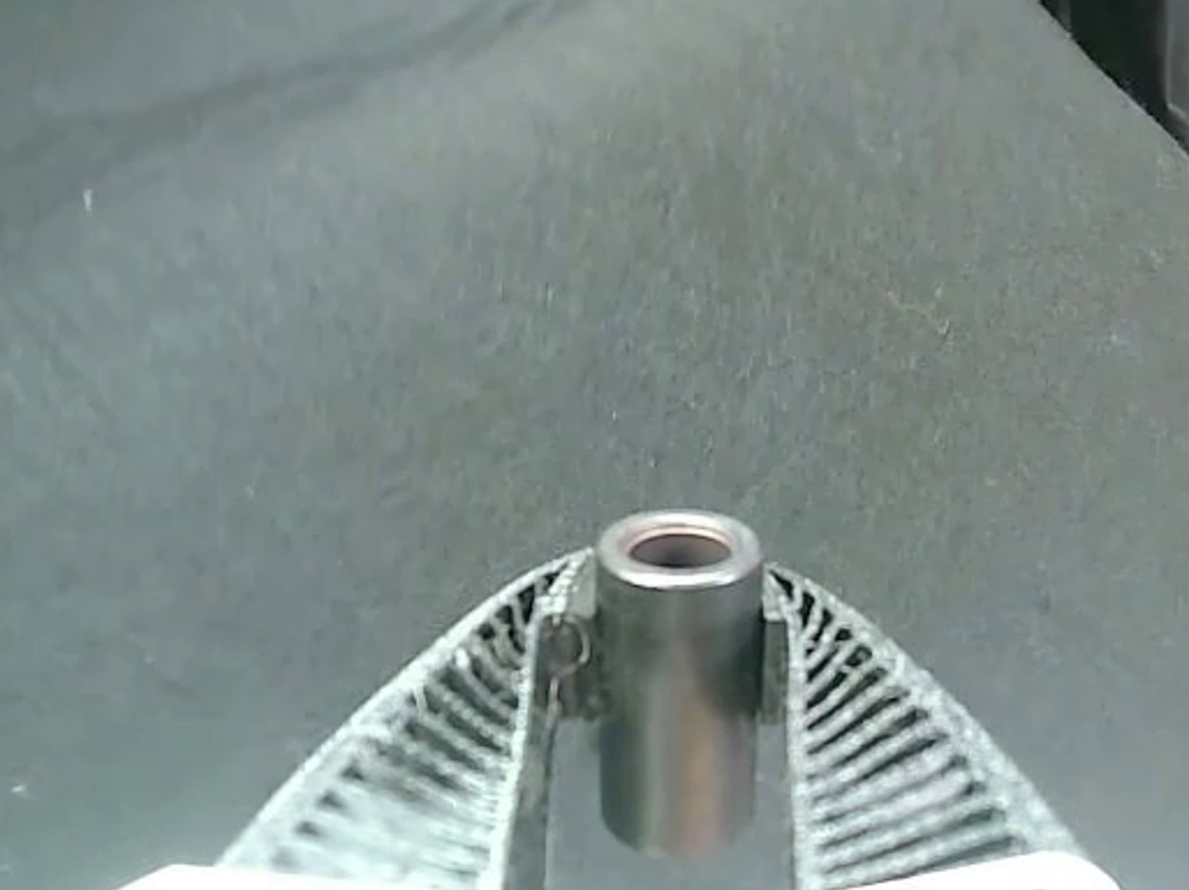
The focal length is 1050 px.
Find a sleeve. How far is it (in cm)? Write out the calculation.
Pixel: (678, 720)
Endpoints: (663, 856), (675, 512)
Span in pixels = √((675 − 663)² + (856 − 512)²) = 344 px
Real span ≈ 4.1 cm
Distance from the camera = focal length × real span ÷ span in pixels = 1050 × 4.1 ÷ 344 = 12.5 cm
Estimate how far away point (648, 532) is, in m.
0.12
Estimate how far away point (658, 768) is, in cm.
12.2
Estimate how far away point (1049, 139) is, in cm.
37.8
